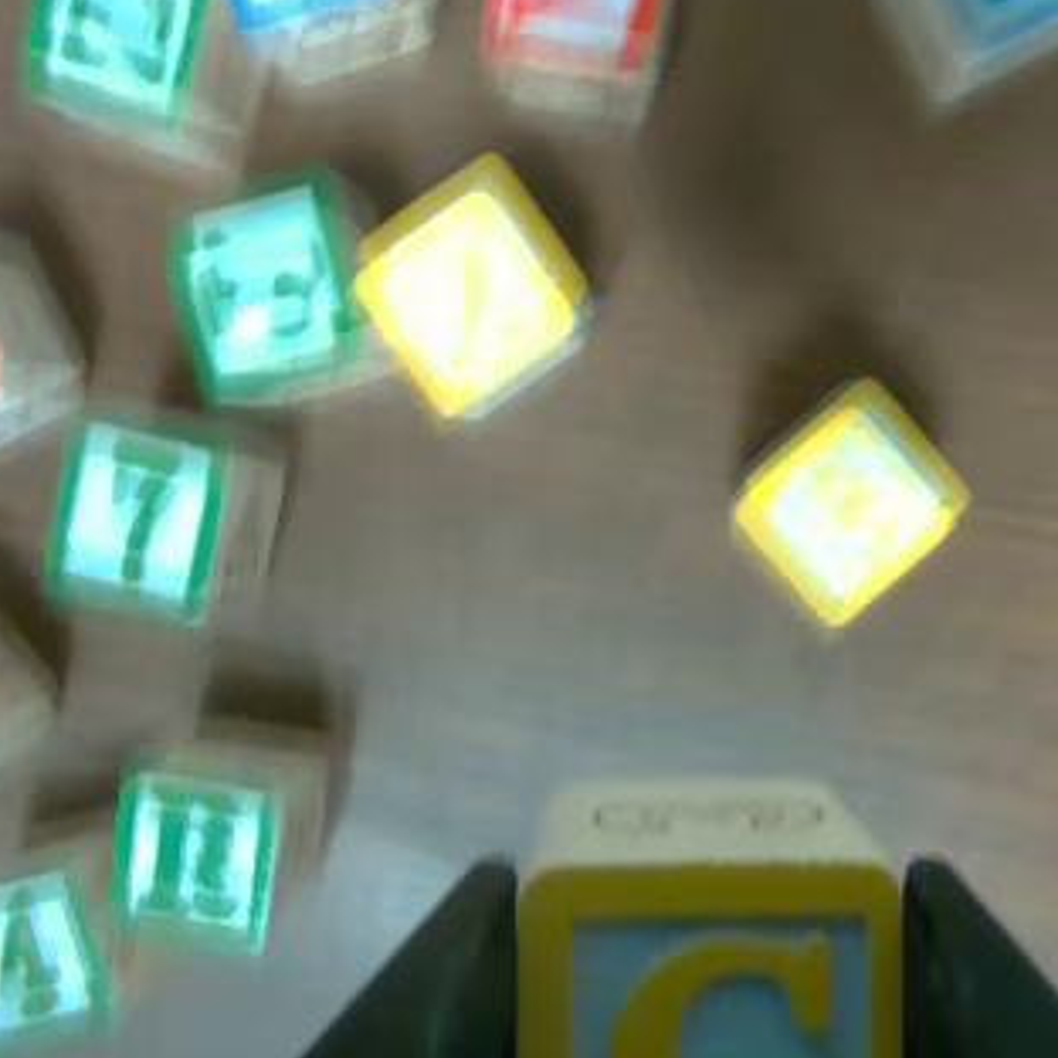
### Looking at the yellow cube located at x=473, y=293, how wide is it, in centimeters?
about 3.6 cm

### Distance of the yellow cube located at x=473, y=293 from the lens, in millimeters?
about 196 mm

